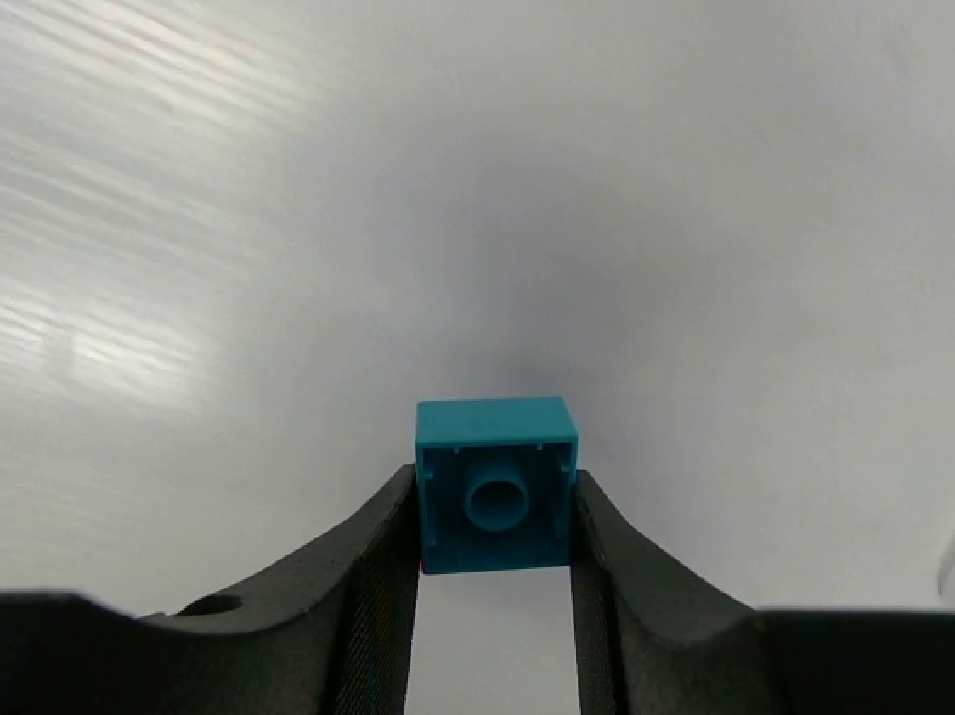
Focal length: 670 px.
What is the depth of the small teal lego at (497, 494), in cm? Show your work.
True span ≈ 3.6 cm
Edges: (494, 399), (500, 569)
Span in the image = √((500 − 494)² + (569 − 399)²) = 170 px
Depth = focal length × true span ÷ span in the image = 670 × 3.6 ÷ 170 = 14.2 cm
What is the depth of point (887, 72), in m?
0.206
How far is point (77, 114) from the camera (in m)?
0.155
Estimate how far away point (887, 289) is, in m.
0.234
